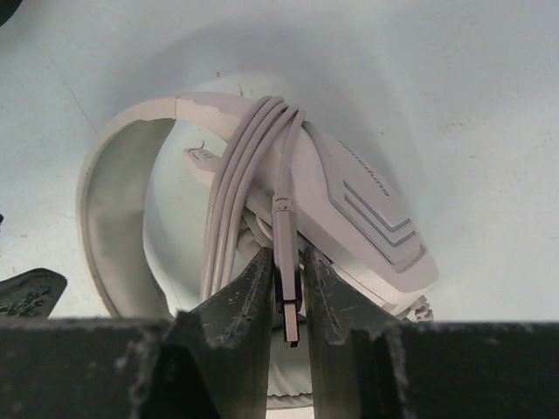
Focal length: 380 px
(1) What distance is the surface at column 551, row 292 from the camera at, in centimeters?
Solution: Approximately 20.9 centimeters
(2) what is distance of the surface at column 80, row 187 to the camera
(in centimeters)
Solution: Approximately 22.1 centimeters
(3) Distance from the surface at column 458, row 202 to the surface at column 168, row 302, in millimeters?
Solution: Approximately 219 millimeters
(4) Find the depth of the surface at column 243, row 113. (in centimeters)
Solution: Approximately 16.4 centimeters
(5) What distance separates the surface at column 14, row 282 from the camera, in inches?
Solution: Approximately 5.0 inches
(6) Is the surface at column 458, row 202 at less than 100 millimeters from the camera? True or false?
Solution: False
